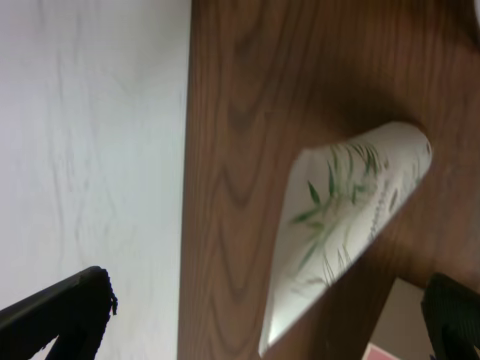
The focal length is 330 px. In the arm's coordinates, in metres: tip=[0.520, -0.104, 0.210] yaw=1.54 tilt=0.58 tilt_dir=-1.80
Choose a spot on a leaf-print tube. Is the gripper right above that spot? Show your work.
Leaf-print tube: at (356, 176)
Spot straight below the gripper: (291, 268)
Offset right in the picture: about 0.010 m
Offset up in the picture: about 0.027 m
Picture right, in the arm's axes = (cos(yaw), sin(yaw)) = (cos(1.54), sin(1.54)) = (0.031, 1.000)
Picture up, in the arm's axes = (-sin(yaw), cos(yaw)) = (-1.000, 0.031)
Move = offset right * picture right + offset up * picture up = 0.010 * (0.031, 1.000) + 0.027 * (-1.000, 0.031) = (-0.027, 0.011) m
Target = tip + move = (0.520, -0.104) + (-0.027, 0.011) = (0.493, -0.093) m
Length of the move = sqrt((-0.027)^2 + 0.011^2) = 0.029 m
Lined up (within 0.02 m)? 0.029 >= 0.02, so no
